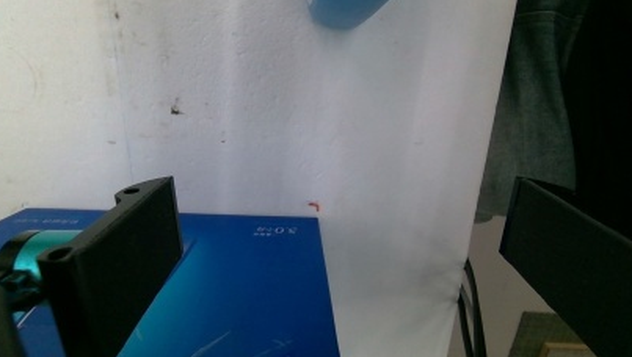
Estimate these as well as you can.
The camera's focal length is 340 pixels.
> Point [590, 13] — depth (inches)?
~12.5 in
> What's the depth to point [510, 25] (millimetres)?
~261 mm
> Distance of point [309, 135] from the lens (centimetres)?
~27.6 cm
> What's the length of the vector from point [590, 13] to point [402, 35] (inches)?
~8.0 in
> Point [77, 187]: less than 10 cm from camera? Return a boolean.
False
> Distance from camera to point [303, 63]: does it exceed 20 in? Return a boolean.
False
